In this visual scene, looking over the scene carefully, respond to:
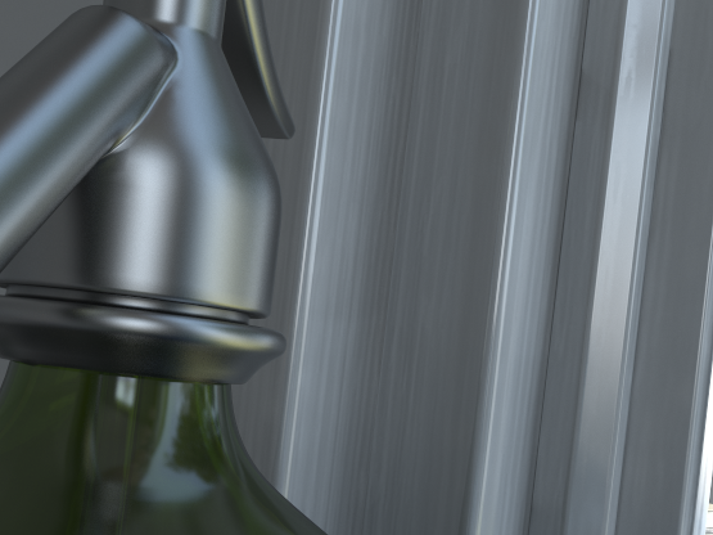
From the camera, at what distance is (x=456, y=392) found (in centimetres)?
27

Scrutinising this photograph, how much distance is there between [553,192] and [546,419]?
0.06 m

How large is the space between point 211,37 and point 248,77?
0.13 ft

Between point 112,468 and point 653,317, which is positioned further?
point 112,468

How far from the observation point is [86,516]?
11.5 feet

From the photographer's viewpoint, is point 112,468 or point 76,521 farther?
point 112,468

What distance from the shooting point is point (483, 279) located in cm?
27

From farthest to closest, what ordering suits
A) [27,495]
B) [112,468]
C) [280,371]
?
[112,468], [27,495], [280,371]

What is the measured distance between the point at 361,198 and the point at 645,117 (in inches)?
2.9

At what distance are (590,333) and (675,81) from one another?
0.07 metres

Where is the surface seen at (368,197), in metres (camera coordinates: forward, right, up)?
(0.29, 0.00, 0.02)

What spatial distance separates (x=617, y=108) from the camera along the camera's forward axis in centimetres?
28

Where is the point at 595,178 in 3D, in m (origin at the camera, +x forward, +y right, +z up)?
(0.28, 0.06, 0.02)

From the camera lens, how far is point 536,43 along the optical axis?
28 centimetres

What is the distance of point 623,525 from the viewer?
10.9 inches

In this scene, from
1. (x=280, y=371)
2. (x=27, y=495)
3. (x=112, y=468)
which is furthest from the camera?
(x=112, y=468)

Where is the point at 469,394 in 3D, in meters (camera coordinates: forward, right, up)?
(0.27, 0.03, -0.03)

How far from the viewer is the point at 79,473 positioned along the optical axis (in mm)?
3533

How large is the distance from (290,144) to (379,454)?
0.08m

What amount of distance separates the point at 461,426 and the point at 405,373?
0.02 m

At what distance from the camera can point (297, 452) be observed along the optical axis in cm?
27

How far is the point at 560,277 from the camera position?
11.3 inches
